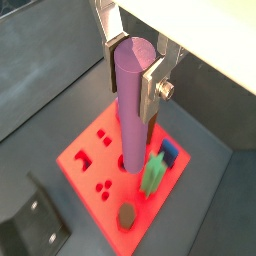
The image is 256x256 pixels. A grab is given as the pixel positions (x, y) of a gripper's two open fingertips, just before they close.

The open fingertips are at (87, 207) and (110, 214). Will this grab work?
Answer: No

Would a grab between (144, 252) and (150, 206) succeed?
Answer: No

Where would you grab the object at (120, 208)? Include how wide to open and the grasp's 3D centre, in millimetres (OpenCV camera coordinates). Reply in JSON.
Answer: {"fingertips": [[112, 215], [140, 222]], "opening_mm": 53, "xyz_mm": [2, 132, 300]}

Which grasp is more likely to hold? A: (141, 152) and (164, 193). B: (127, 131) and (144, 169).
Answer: A

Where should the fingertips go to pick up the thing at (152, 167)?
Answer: [[140, 164], [167, 182]]

